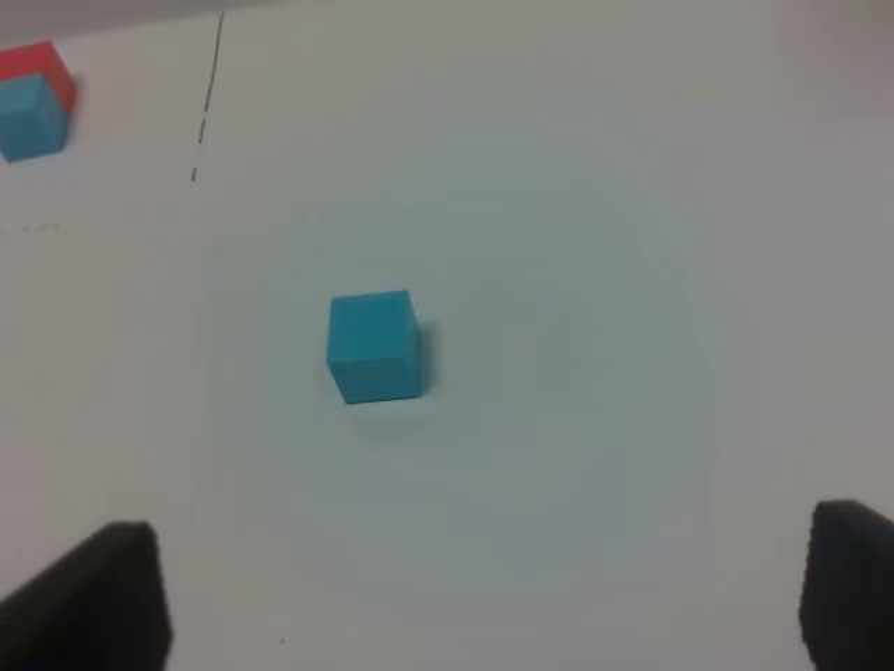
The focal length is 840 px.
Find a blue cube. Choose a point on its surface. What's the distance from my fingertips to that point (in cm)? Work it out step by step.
Where the fingertips would meet: at (476, 556), depth ≈ 12.0 cm
Blue cube: at (375, 345), depth ≈ 40.5 cm
Ahead = object depth − fingertip depth = 40.5 − 12.0 = 28.5 cm
Right of the fingertips ≈ -3.8 cm
Down from the fingertips ≈ -2.8 cm
Straight-line distance = √(ahead² + right² + down²) = √(28.5² + (-3.8)² + (-2.8)²) = 28.9 cm
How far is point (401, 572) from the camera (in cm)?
37.2
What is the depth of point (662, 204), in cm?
48.8
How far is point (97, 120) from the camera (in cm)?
62.1
